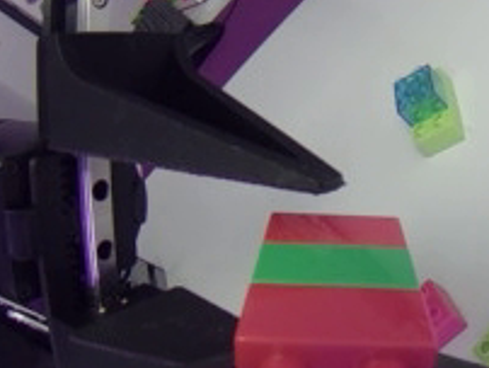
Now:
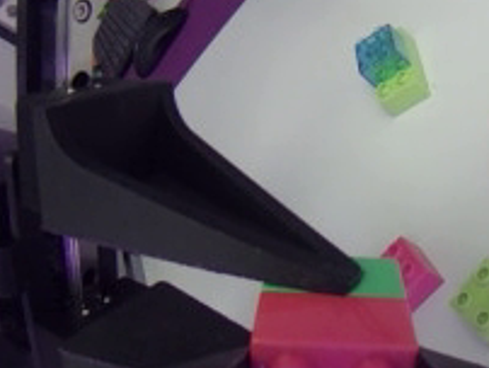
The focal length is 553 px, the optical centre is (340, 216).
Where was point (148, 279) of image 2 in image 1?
[167, 285]
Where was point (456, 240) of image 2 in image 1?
[483, 288]
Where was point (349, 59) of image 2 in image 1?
[387, 96]
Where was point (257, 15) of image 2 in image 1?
[295, 38]
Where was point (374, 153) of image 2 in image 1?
[406, 192]
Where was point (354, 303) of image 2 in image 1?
moved
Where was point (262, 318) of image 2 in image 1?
on the gripper
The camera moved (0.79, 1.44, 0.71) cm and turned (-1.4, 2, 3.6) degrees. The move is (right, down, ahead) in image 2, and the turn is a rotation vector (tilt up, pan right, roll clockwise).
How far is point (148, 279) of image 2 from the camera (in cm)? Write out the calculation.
Same point in image 1: (167, 285)
Lens distortion: too large to triangulate
Estimated depth: about 54.0 cm
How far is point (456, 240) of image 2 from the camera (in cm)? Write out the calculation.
Same point in image 1: (483, 288)
Lens distortion: small
With the camera's turn undone = (483, 288) rotated by (1.4, -2, -3.6) degrees = (466, 265)
Shift in y = 265 - 240 = 25 px
Pixels from centre = 265 - 216 = 49 px
Depth = (focal length * move down - pixels from centre * move ahead) / shift = (553 * 1.44 - 49 * 0.71) / 25 = (796.32 - 34.79) / 25 = 761.53 / 25 = 30.5 cm
